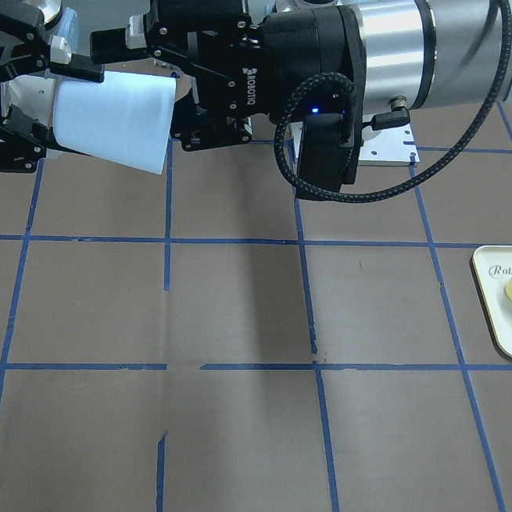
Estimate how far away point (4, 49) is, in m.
0.398
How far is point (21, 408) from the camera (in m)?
0.808
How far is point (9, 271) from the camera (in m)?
0.928
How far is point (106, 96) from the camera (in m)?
0.395
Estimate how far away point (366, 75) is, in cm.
36.3
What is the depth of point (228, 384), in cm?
83.9
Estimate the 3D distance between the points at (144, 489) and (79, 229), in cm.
46.3
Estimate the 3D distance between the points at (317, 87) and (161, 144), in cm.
11.8
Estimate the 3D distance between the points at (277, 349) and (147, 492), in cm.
29.2
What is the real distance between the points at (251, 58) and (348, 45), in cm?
6.3
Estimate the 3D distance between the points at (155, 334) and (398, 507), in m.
0.437
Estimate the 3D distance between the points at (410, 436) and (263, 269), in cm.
35.4
